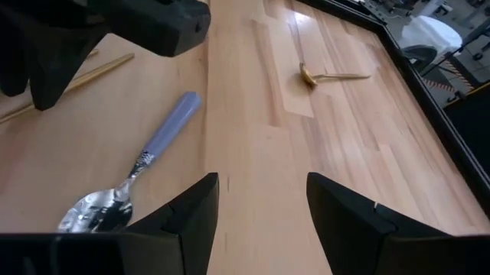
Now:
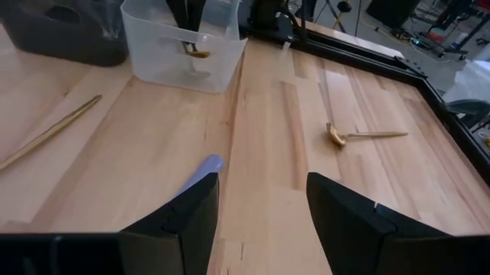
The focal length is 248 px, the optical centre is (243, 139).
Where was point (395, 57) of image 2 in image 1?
[359, 2]
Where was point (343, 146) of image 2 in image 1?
[314, 86]
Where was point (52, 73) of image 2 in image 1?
out of view
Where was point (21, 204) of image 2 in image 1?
out of view
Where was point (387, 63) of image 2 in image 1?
[352, 7]
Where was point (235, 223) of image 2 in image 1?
[219, 158]
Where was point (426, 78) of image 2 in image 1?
[385, 24]
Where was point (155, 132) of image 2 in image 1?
[122, 68]
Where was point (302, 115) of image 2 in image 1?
[274, 55]
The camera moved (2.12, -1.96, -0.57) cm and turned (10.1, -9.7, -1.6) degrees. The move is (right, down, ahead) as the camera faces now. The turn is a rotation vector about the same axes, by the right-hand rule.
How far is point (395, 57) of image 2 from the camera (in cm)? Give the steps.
Same point in image 1: (359, 2)
Lens distortion: small
With the camera's turn undone = (359, 2) rotated by (-10.1, 9.7, 1.6) degrees = (406, 48)
Shift in x = 406 - 395 = 11 px
Pixels from centre = 406 - 243 = 163 px
Depth = (focal length * move right - pixels from centre * move ahead) / shift = (248 * 2.12 - 163 * (-0.57)) / 11 = (525.76 - (-92.91)) / 11 = 618.67 / 11 = 56.2 cm
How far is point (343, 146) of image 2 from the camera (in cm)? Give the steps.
Same point in image 1: (314, 86)
Lens distortion: small
With the camera's turn undone = (314, 86) rotated by (-10.1, 9.7, 1.6) degrees = (361, 131)
Shift in x = 361 - 343 = 18 px
Pixels from centre = 361 - 243 = 118 px
Depth = (focal length * move right - pixels from centre * move ahead) / shift = (248 * 2.12 - 118 * (-0.57)) / 18 = (525.76 - (-67.26)) / 18 = 593.02 / 18 = 32.9 cm
